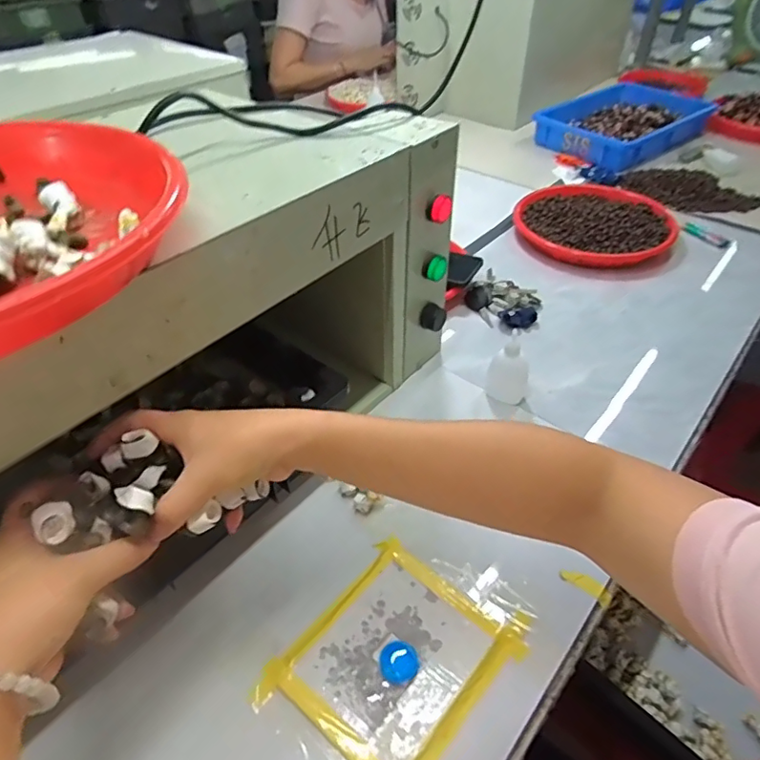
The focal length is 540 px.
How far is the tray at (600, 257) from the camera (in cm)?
90.5
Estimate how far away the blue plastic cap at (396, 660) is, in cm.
41.5
